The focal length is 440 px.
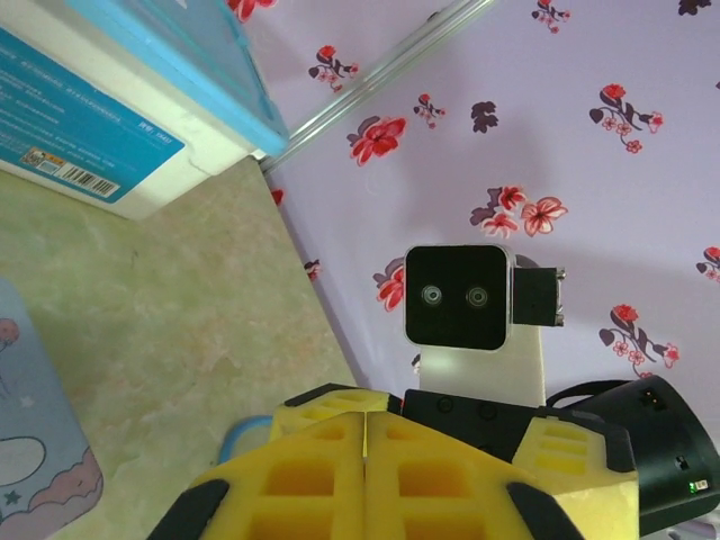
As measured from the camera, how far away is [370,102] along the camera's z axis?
0.837 meters

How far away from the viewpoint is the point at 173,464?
0.341m

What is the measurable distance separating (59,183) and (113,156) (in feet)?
0.180

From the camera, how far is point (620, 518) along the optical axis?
90 mm

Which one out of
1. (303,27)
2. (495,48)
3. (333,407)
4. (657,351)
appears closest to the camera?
(333,407)

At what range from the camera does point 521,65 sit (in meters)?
0.740

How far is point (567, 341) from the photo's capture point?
65.8cm

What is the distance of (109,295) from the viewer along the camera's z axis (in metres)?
0.377

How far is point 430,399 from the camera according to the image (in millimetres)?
169

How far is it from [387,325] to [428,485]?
698 millimetres

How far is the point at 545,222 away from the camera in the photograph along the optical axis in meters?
0.693

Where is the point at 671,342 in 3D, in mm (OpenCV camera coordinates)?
(432, 101, 607)

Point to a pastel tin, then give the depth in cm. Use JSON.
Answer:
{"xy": [34, 450], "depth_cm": 19.7}

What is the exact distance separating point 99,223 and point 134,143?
0.098m

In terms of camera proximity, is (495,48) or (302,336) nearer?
(302,336)

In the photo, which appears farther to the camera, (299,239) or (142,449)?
(299,239)

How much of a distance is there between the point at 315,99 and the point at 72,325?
61.8cm

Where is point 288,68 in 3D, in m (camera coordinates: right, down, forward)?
(-0.118, -0.331, 0.723)
